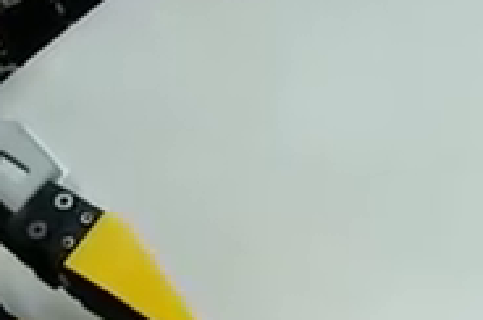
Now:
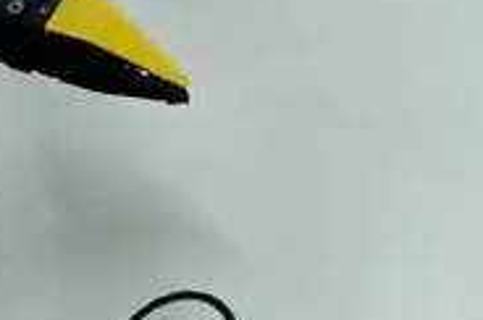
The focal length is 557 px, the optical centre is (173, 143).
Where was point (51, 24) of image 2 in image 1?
moved
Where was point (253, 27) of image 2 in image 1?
[82, 146]
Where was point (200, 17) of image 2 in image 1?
[48, 144]
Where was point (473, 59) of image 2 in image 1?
[228, 137]
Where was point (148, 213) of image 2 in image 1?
[1, 294]
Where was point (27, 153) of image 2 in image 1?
out of view
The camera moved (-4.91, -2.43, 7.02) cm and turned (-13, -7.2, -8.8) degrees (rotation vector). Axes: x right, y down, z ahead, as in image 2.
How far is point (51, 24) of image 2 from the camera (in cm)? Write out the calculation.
Same point in image 1: it moved, so can't triangulate
Estimated depth ~ 16.5 cm
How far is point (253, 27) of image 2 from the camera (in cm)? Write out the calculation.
Same point in image 1: (82, 146)
Lens distortion: small
Without the rotation = (82, 146) rotated by (13, 7.2, 8.8) degrees = (162, 10)
Parallax in x = 162 - 253 = -91 px
Pixels from centre = 162 - 173 = -11 px
Depth = (focal length * move right - pixels from centre * move ahead) / parallax = (557 * (-4.91) - (-11) * 7.02) / (-91) = (-2734.87 - (-77.22)) / (-91) = -2657.65 / (-91) = 29.2 cm
